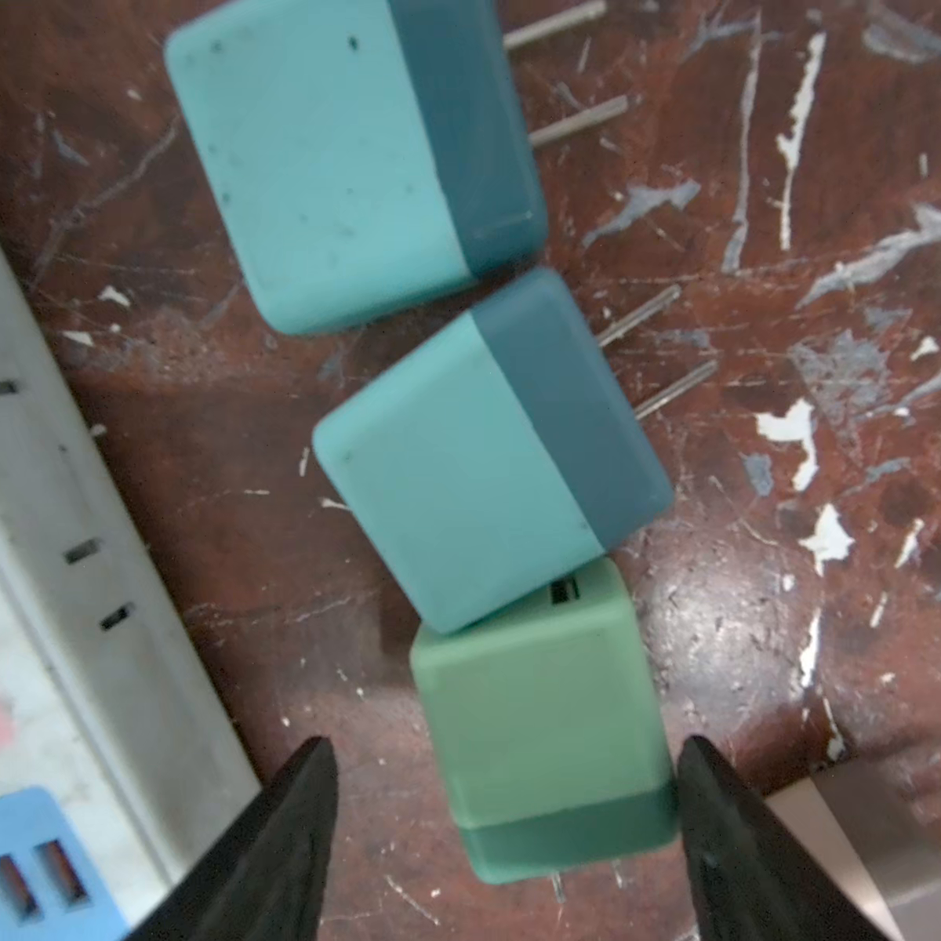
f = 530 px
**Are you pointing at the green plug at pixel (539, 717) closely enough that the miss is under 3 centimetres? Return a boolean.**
true

